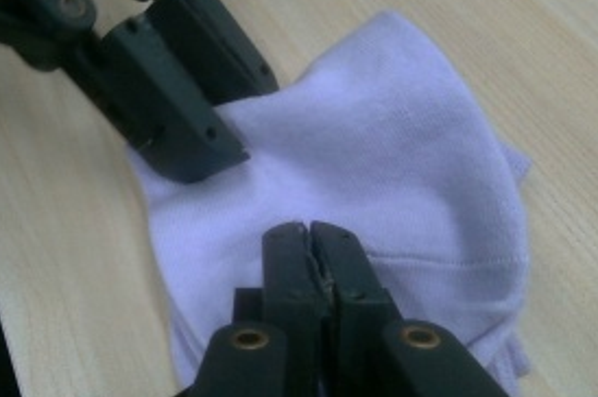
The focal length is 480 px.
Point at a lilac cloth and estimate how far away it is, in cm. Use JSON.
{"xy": [383, 160], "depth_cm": 9.5}
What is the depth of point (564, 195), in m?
0.13
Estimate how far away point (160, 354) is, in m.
0.12
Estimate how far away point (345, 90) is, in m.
0.10
